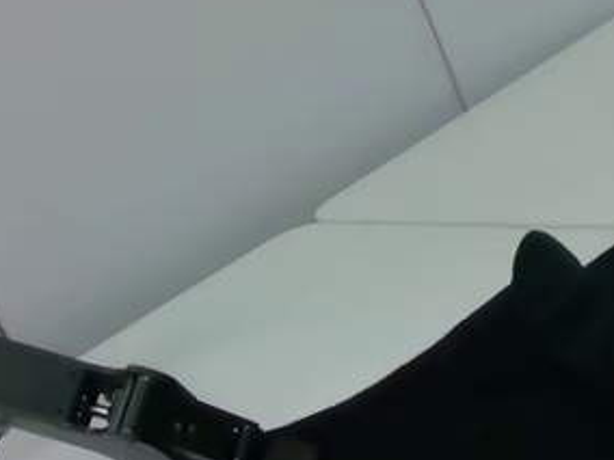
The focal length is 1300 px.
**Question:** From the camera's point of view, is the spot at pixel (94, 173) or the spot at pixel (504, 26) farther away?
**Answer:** the spot at pixel (504, 26)

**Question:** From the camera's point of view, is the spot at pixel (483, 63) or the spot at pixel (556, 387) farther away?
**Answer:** the spot at pixel (483, 63)

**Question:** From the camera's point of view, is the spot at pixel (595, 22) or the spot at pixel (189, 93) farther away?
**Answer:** the spot at pixel (595, 22)

